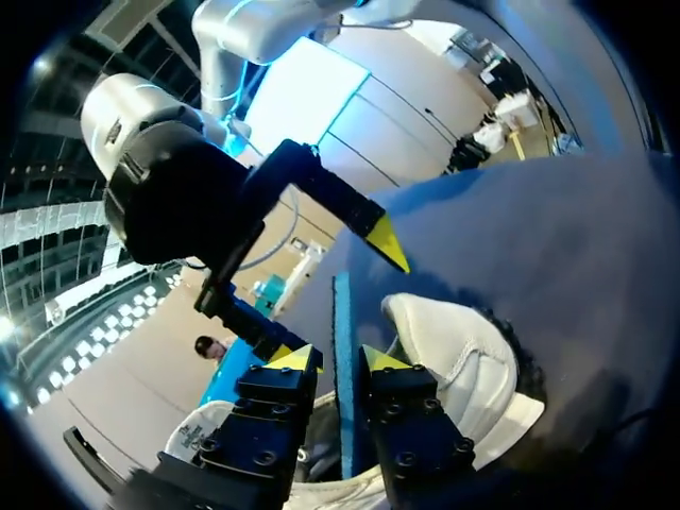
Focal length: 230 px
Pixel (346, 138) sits 1885 millimetres from the camera.
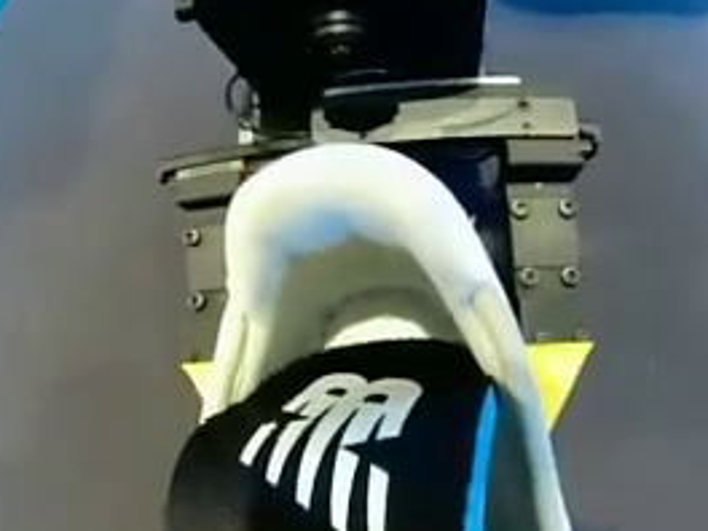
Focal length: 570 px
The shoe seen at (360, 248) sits 114 millimetres from the camera.
